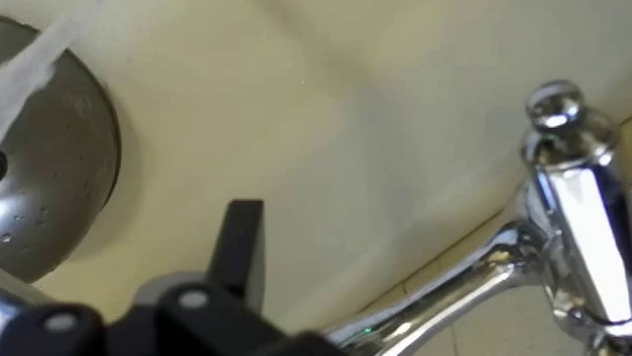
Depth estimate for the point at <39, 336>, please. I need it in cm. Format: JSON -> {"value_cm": 10.5}
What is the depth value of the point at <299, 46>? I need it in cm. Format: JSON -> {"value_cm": 51.8}
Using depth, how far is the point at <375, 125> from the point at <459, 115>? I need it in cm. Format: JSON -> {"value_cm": 7.6}
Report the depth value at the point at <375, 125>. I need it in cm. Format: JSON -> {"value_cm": 50.4}
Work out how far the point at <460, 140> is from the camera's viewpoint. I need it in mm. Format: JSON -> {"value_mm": 428}
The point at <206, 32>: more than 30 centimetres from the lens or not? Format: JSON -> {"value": true}
